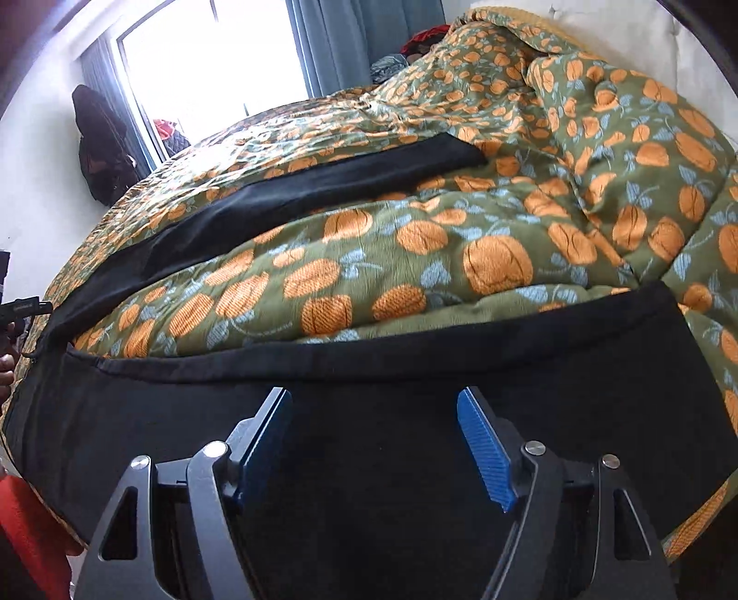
Input: What's the extra depth of the point at (407, 76) beyond the point at (298, 512)? Round it.
Output: 0.56 meters
Input: Taking depth into account, what's the distance between the point at (407, 76) and the point at (309, 81)? Round it.
Output: 1.42 meters
Input: Tell me the distance from the camera to the point at (309, 81). Round it.
Output: 1.51 meters
Input: From where this photo was taken, how far away is the point at (559, 171)? Round it.
Output: 0.23 meters
Input: Is the separation between the point at (380, 228) and the camera under 0.3 meters? True or false?
Output: True
